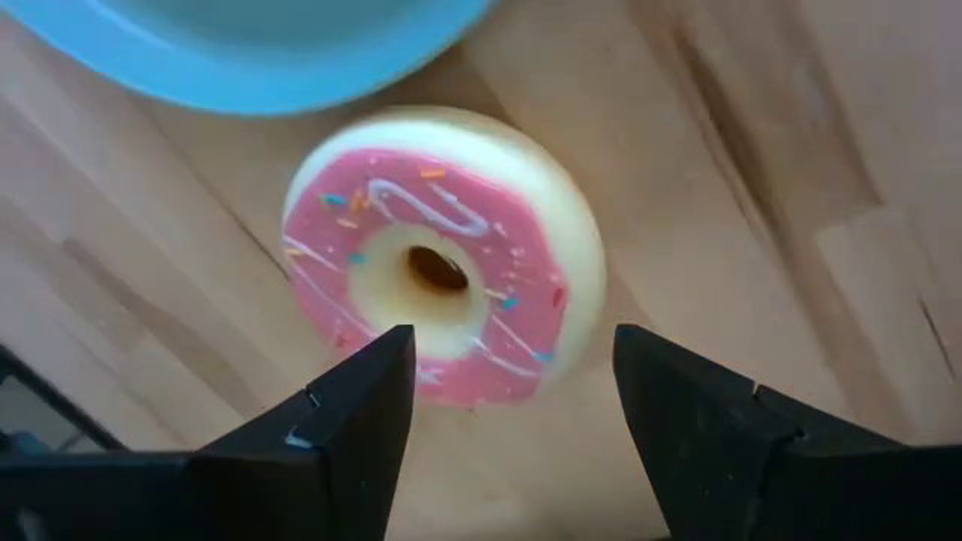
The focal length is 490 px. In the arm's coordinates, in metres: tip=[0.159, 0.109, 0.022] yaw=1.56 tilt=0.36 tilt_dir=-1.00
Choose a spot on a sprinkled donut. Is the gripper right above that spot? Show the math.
Sprinkled donut: pixel (442, 241)
Where the gripper would land: (534, 332)
Error right in the picture ≈ -0.022 m
Error up in the picture ≈ 0.020 m
Picture right, in the arm's axes = (cos(yaw), sin(yaw)) = (cos(1.56), sin(1.56)) = (0.011, 1.000)
Picture up, in the arm's axes = (-sin(yaw), cos(yaw)) = (-1.000, 0.011)
Move = error right * picture right + error up * picture up = -0.022 * (0.011, 1.000) + 0.020 * (-1.000, 0.011) = (-0.020, -0.022) m
Goal = tip + move = (0.159, 0.109) + (-0.020, -0.022) = (0.139, 0.087) m
Distance to move = sqrt((-0.020)^2 + (-0.022)^2) = 0.030 m
Lined up (within 0.02 m)? 0.030 >= 0.02, so no
